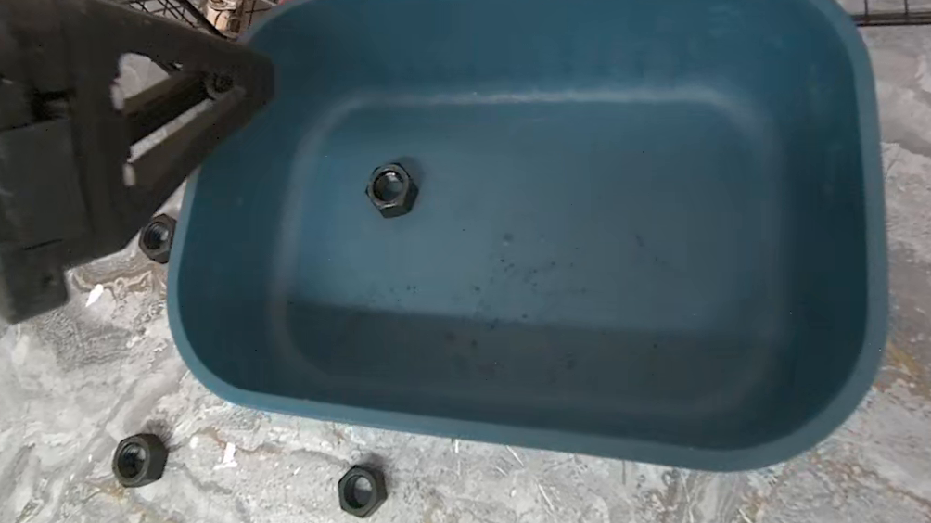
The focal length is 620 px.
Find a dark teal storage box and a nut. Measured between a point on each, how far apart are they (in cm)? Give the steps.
Dark teal storage box: at (624, 285), depth ≈ 26.6 cm
Nut: at (142, 455), depth ≈ 29.8 cm
Offset across the image ≈ 23.4 cm
Depth offset = 29.8 − 26.6 = 3.2 cm
Straight-line distance = √(offset across the image² + depth offset²) = √(23.4² + 3.2²) = 23.6 cm
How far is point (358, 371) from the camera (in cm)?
28.3
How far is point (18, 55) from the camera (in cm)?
13.6
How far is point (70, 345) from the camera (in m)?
0.332
